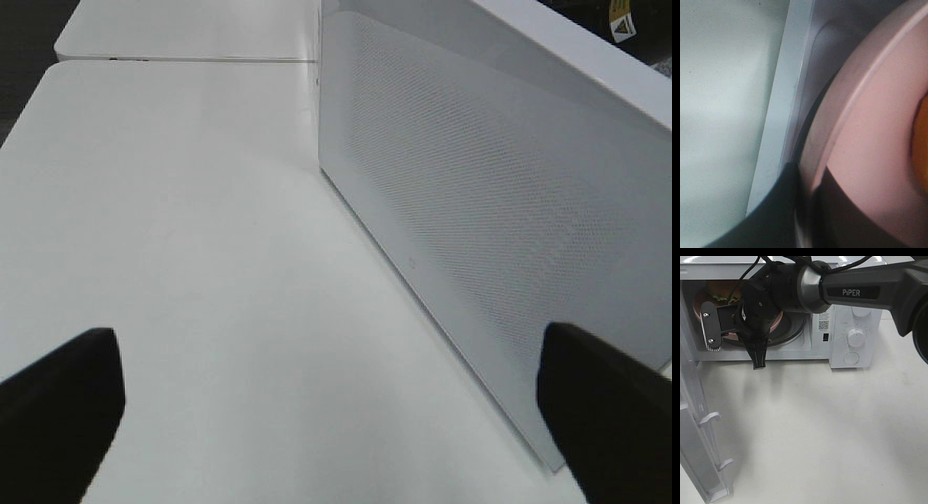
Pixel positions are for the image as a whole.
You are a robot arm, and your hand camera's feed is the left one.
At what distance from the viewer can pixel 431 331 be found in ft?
1.52

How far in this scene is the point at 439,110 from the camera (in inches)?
14.80

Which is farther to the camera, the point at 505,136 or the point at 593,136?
the point at 505,136

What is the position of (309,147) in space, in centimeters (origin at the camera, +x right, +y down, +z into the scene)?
(-3.2, -10.7, 62.9)

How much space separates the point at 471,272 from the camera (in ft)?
1.30

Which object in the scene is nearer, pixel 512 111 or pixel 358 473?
pixel 512 111

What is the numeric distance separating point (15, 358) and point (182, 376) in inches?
4.47

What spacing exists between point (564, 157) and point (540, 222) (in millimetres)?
41

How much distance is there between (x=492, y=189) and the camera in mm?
351

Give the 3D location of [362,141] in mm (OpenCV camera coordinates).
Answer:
(16, -88, 488)

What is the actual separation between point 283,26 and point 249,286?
0.48 m

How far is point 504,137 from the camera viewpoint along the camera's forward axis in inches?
12.91

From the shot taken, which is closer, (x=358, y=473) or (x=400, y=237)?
(x=358, y=473)

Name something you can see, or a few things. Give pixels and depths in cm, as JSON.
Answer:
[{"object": "white table", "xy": [190, 264], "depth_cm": 50.2}]

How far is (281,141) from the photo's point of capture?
2.082ft

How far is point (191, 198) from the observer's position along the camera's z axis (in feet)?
1.84

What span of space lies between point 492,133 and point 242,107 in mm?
403

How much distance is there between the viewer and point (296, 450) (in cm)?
39.2
